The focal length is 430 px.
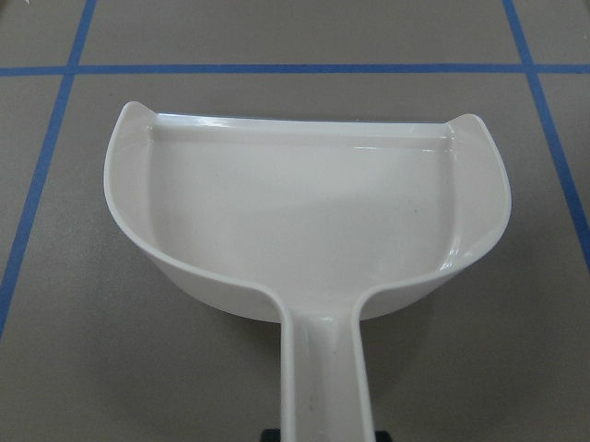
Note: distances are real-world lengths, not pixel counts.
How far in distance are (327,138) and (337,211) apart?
0.06 meters

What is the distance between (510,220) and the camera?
301 mm

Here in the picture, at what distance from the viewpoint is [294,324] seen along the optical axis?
0.16 m

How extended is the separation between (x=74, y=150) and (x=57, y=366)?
16.2 centimetres

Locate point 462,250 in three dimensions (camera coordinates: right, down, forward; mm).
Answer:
(100, 16, 257)

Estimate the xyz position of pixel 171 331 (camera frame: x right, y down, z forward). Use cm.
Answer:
(-7.9, 6.8, 27.1)

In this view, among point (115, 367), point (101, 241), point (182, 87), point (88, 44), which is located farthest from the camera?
point (88, 44)

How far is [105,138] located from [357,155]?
195mm

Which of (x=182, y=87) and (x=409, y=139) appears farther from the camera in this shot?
(x=182, y=87)

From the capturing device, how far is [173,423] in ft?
0.81

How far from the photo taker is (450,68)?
0.36 meters

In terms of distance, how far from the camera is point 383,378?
25.8 centimetres

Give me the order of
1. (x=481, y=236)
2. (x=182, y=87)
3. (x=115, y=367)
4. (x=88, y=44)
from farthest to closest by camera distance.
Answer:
1. (x=88, y=44)
2. (x=182, y=87)
3. (x=115, y=367)
4. (x=481, y=236)

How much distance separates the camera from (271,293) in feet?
0.53

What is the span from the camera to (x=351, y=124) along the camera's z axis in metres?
0.30

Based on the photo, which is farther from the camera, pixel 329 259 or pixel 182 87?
pixel 182 87

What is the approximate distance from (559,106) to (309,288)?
0.26 metres

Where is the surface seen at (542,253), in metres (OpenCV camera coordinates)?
(0.168, 0.020, 0.291)

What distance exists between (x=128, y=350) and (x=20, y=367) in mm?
66

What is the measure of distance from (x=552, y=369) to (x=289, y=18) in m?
0.34

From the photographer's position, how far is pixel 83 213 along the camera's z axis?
0.31 meters

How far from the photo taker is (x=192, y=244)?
26.7 cm

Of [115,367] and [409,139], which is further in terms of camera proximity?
[409,139]
